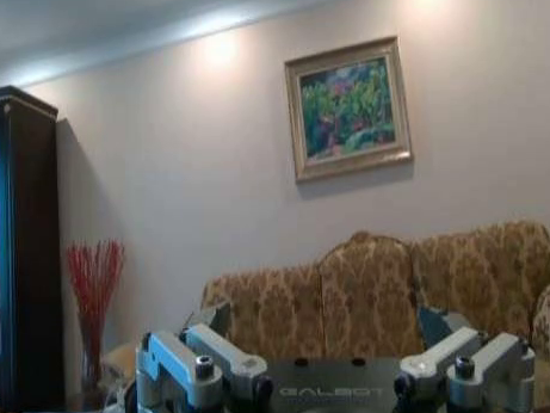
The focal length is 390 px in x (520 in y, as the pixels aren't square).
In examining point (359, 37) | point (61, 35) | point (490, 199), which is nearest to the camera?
point (490, 199)

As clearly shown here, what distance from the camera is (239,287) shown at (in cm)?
237.8

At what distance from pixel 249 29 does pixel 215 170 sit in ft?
2.672

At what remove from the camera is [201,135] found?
2.825m

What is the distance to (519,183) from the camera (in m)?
2.333

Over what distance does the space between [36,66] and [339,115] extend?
2442 mm

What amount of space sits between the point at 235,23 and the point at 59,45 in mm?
1421

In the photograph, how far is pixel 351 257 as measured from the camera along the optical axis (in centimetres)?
228.3

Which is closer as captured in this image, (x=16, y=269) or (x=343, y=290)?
(x=343, y=290)

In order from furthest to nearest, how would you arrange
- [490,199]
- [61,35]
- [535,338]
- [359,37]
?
[61,35] → [359,37] → [490,199] → [535,338]

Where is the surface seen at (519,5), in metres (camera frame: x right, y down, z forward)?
(1.622, -0.999, 2.413)

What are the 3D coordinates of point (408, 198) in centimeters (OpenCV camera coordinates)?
(87.7, -3.8, 248.1)

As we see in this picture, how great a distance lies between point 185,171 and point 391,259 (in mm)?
1512

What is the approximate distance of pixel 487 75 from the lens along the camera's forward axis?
242.7cm

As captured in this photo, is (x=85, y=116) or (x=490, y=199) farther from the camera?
(x=85, y=116)

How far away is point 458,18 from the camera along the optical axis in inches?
98.26

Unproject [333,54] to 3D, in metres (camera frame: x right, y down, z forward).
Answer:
(0.408, -0.790, 2.632)

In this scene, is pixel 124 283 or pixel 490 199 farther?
pixel 124 283

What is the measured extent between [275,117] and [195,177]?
65.4 cm

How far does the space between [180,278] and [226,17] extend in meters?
1.459

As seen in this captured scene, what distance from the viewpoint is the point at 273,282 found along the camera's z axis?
92.36 inches

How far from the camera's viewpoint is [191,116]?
2855 millimetres

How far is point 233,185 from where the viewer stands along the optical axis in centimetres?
274.0
